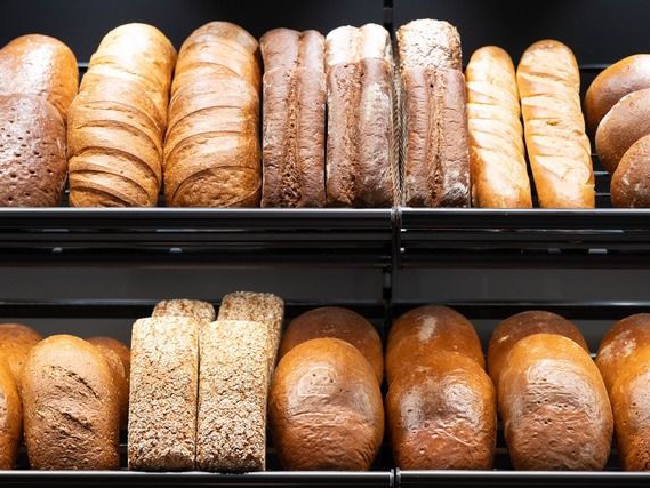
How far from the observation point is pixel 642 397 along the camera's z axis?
204cm

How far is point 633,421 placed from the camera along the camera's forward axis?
2.04m

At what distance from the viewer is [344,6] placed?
8.88 feet

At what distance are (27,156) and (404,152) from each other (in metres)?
0.84

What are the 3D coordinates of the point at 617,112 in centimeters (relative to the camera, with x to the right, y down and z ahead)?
(67, -30, 228)

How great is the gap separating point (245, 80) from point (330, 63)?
0.21 metres

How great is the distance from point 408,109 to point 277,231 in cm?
40

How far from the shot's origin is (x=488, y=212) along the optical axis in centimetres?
203

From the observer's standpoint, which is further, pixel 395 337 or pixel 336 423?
pixel 395 337

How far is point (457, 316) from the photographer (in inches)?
95.3

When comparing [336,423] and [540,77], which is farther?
[540,77]

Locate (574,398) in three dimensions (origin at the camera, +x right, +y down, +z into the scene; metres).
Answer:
(0.51, 0.31, 2.01)

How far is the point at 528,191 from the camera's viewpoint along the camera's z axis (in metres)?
2.21

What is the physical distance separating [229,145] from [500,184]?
0.61 metres

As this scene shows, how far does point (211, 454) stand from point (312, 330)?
0.49 m

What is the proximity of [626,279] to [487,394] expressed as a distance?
0.81 meters

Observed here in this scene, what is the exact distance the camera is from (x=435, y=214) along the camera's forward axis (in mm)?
2027

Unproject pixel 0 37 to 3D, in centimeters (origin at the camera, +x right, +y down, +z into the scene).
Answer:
(-90, -57, 271)

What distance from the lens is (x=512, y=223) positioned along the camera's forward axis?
2.04m

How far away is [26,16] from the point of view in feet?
8.91

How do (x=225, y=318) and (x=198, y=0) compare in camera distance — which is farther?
(x=198, y=0)
